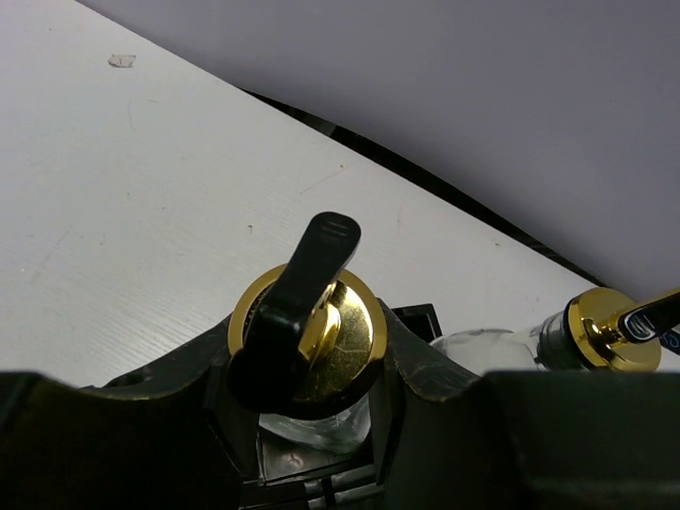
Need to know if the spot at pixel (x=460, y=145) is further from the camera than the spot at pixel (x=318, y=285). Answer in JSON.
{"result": true}

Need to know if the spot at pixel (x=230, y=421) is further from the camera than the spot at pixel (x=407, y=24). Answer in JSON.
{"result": false}

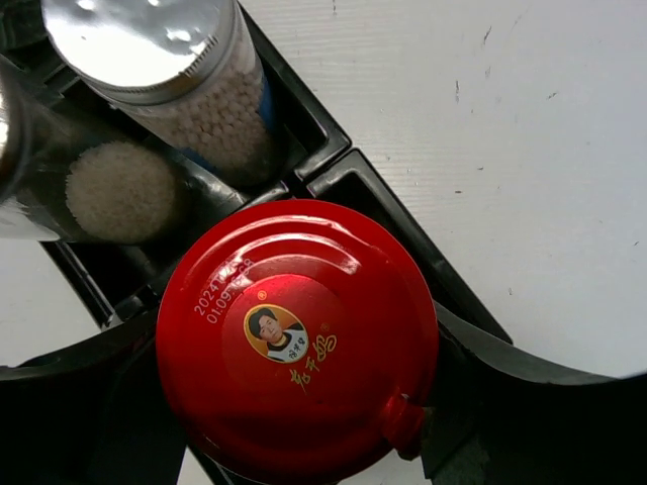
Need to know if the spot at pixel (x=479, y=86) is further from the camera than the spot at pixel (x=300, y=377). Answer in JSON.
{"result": true}

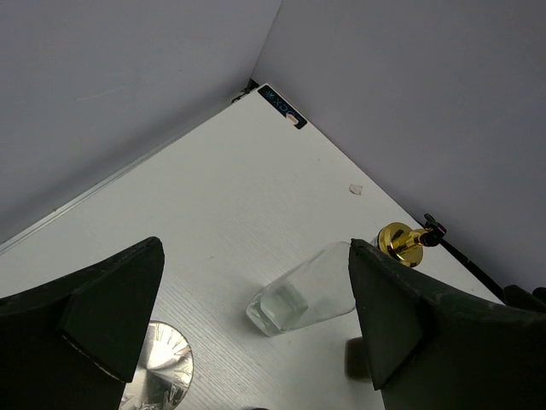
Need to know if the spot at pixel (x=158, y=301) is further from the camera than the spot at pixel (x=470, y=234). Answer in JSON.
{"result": false}

